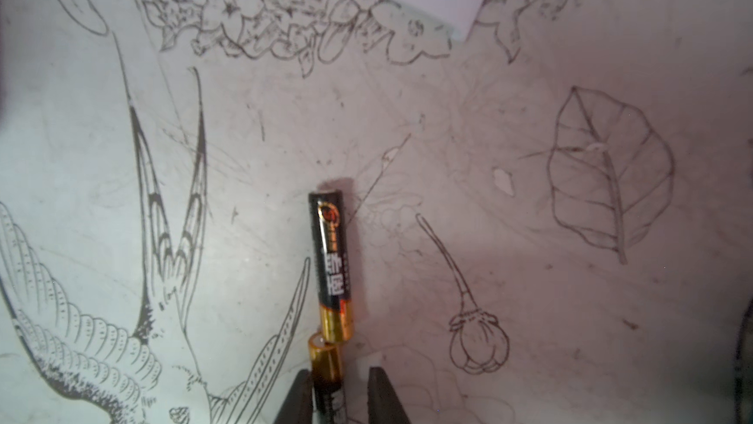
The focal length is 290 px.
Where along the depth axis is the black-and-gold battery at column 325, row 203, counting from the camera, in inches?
Its depth is about 3 inches.
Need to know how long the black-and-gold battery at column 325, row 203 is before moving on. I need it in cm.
Maybe 4 centimetres.
